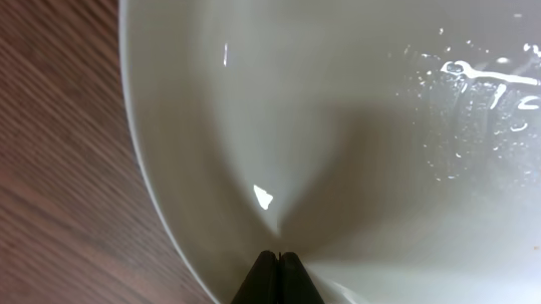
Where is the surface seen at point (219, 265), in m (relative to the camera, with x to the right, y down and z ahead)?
(-0.019, 0.042, 0.122)

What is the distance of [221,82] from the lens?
9.1 cm

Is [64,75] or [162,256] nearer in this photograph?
[64,75]

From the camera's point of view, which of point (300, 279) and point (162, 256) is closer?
point (300, 279)

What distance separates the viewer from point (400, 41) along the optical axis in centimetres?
7.8

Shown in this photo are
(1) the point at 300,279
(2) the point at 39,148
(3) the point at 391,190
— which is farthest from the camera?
(2) the point at 39,148

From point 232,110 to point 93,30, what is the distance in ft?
0.148

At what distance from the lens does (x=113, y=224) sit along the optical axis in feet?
0.417

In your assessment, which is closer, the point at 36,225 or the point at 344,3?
the point at 344,3

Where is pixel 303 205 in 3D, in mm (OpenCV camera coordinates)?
(11, 17, 103)

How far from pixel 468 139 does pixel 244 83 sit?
0.202 ft

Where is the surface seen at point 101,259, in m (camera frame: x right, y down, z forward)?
(-0.071, 0.045, 0.138)

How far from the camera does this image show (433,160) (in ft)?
0.291

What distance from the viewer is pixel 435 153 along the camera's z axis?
88 mm

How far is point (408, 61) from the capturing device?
0.262ft

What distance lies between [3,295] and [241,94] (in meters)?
0.174

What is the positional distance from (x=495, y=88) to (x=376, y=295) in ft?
0.249

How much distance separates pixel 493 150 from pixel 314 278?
69mm

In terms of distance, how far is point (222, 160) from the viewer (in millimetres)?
102

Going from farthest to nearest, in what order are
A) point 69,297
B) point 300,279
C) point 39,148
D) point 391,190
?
point 69,297
point 39,148
point 391,190
point 300,279

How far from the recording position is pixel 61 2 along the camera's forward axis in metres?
0.091

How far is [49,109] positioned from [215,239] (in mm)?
70

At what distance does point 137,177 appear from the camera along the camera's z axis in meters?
0.114
